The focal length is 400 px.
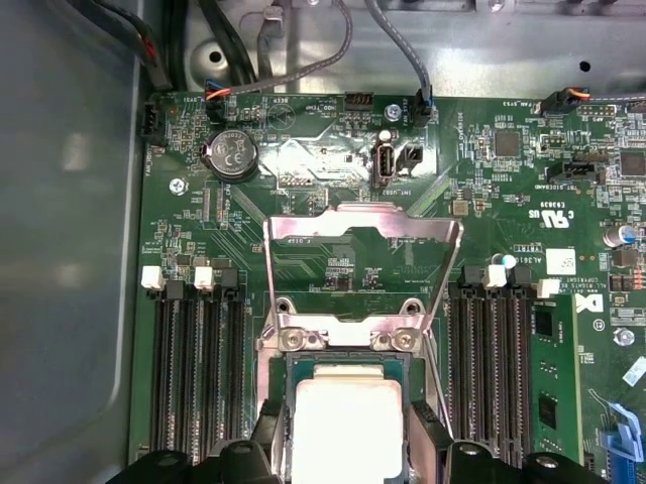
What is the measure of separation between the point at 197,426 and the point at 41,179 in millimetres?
109

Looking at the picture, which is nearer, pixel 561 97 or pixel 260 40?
pixel 561 97

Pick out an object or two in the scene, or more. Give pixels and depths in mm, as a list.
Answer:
- cpu cover (288, 230): 171 mm

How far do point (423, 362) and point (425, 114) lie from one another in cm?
10.5

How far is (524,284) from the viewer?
0.513ft

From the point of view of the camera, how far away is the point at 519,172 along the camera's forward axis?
0.584ft

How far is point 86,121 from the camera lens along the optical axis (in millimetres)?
136

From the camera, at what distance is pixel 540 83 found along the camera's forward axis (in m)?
0.196

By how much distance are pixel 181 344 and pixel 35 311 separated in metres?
0.062

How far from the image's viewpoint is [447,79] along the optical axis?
196 millimetres

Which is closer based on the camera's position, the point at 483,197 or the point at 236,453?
the point at 236,453

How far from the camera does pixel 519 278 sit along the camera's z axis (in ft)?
0.509

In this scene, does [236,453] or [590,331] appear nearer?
[236,453]

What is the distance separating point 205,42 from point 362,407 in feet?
0.610

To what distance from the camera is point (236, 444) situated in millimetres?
106

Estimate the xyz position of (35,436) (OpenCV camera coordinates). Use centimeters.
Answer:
(-8.3, 5.4, 11.3)

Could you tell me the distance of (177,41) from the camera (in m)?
0.196

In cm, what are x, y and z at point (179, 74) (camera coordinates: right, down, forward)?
(-7.1, -8.5, 19.4)
